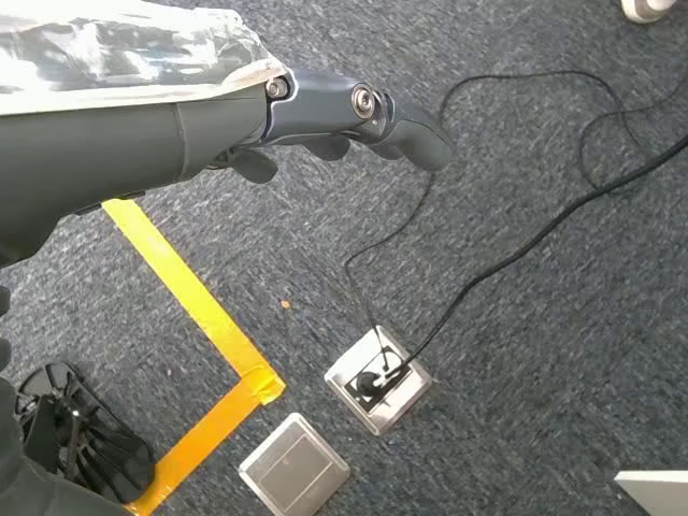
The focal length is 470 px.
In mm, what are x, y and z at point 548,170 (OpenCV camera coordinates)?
(221, -95, 511)

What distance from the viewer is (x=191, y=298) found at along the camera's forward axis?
48.9 cm

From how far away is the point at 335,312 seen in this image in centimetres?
48.4

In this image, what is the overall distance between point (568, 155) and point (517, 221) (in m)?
0.10

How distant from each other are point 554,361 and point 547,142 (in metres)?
0.23

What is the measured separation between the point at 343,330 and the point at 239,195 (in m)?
0.19

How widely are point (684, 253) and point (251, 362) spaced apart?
1.522 ft

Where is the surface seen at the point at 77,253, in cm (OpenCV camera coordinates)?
(-29.8, -0.5, 50.1)

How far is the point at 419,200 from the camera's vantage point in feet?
1.66

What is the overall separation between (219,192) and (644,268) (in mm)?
457

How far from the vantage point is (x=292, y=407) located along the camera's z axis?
0.47m

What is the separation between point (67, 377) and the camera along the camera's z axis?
0.47 meters

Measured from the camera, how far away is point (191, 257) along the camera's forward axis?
49.8 centimetres

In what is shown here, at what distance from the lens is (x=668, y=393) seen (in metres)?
0.47

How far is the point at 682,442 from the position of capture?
0.46 m

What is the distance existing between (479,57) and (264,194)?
0.29m

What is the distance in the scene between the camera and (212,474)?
454 mm

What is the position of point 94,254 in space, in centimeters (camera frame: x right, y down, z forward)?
(-27.8, -0.4, 49.9)
